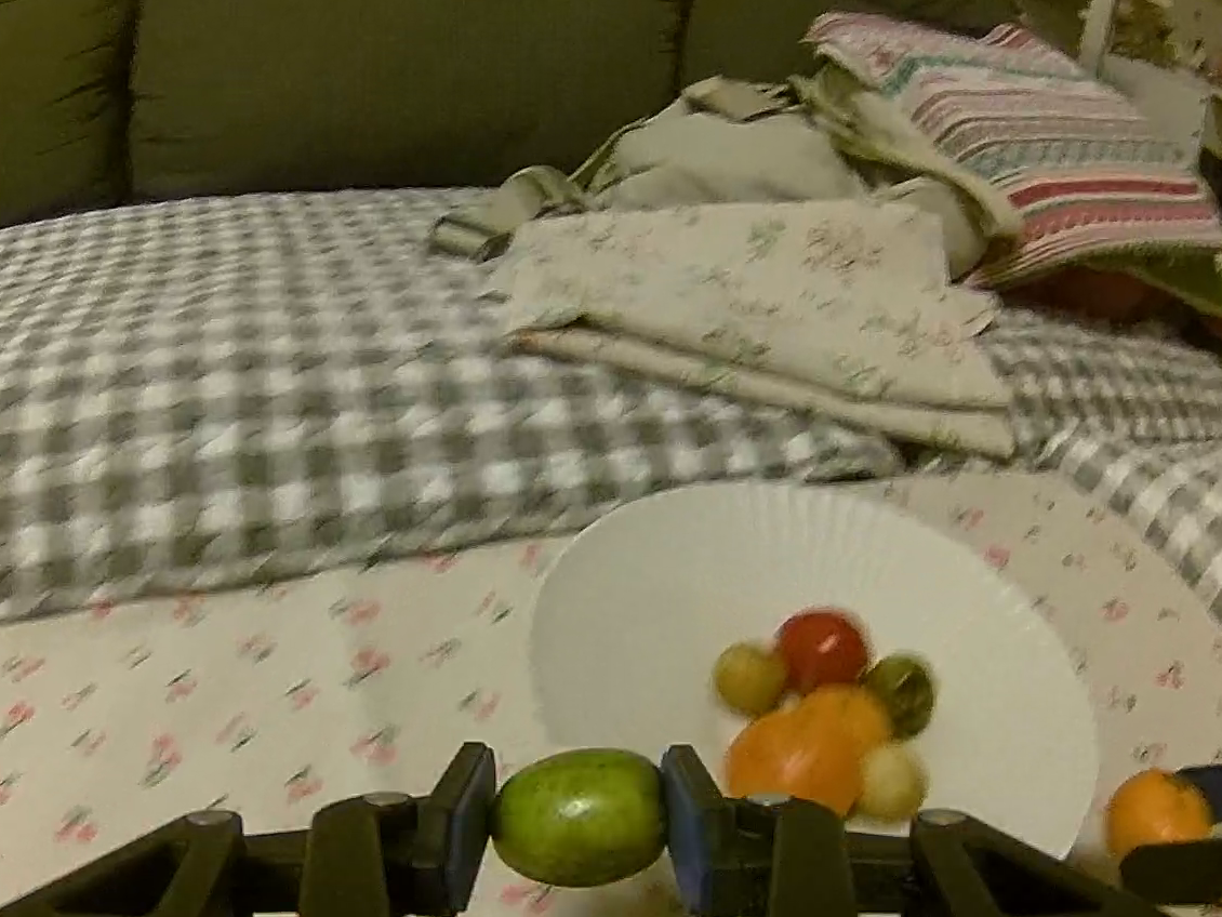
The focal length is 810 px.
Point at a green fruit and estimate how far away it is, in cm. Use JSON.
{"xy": [579, 818], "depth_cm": 13.9}
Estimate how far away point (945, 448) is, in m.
0.424
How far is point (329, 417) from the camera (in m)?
0.346
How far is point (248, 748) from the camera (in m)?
0.261
